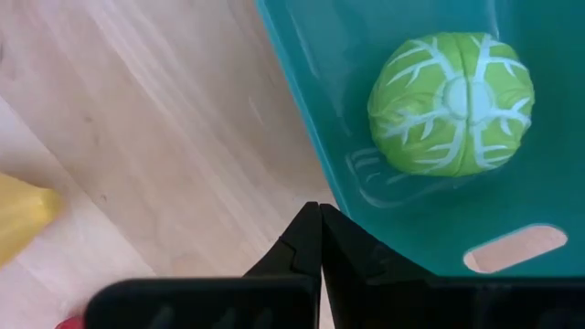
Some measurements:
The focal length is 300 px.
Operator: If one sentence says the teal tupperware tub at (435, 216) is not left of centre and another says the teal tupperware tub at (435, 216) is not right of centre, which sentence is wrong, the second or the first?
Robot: The second
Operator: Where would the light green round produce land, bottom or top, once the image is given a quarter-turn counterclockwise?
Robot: Top
